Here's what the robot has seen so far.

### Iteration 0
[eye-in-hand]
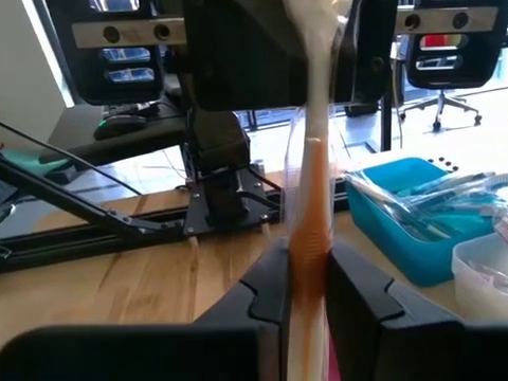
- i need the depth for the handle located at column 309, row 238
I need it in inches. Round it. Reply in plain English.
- Approximately 4 inches.

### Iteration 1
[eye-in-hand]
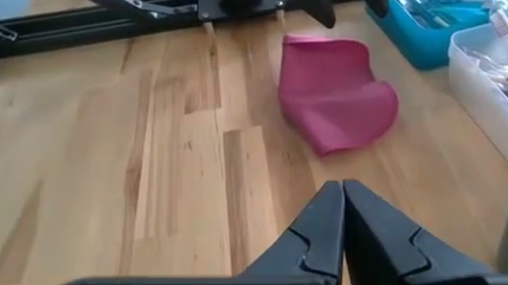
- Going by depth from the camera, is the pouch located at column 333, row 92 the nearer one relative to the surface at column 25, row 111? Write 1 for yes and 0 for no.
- 1
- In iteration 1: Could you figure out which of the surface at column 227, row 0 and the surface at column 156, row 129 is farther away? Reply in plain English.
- the surface at column 227, row 0
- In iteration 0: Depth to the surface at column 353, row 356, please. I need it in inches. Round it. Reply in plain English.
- Its depth is about 3 inches.
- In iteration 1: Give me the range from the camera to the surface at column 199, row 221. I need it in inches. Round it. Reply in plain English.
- About 15 inches.
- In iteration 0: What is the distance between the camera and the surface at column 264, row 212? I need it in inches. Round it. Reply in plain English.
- It's roughly 20 inches from the lens.
